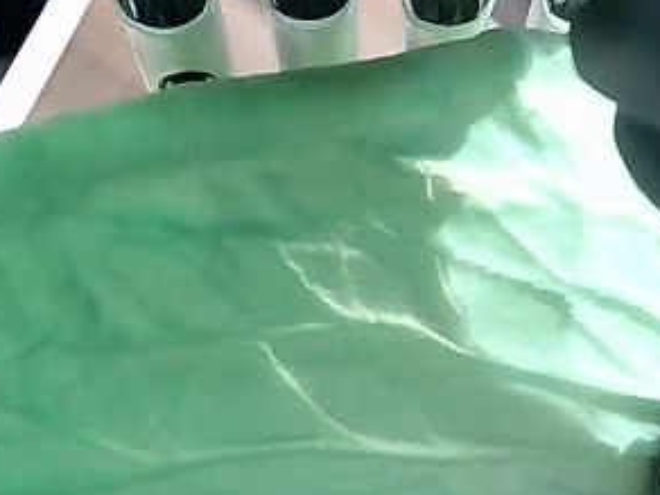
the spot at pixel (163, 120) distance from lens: 4.5 in
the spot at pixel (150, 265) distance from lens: 4.5 in
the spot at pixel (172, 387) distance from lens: 4.3 in
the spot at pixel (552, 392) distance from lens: 4.4 in
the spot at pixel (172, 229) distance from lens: 4.5 in
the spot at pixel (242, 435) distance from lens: 4.2 in
